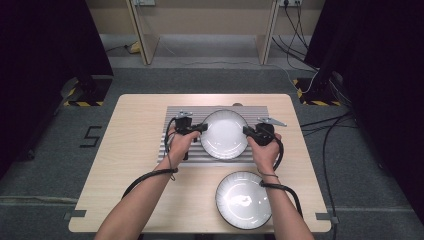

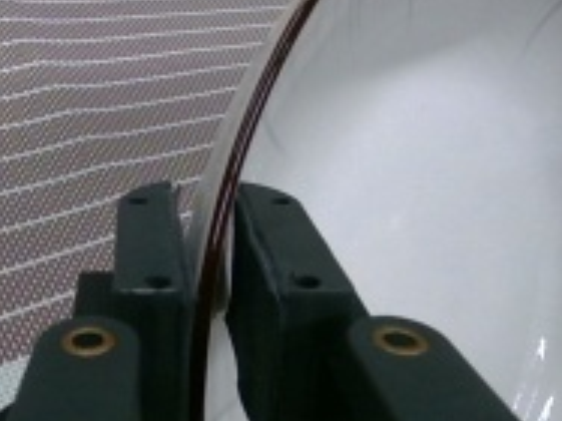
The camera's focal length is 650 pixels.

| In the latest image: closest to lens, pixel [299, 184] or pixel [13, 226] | Pixel [299, 184]. |
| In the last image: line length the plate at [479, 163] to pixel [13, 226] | 13.2 cm. |
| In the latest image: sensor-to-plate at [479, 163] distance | 19.1 cm. |
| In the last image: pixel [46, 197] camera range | 19.3 cm. |
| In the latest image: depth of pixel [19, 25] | 23.9 cm. |
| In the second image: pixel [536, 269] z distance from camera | 20.5 cm. |
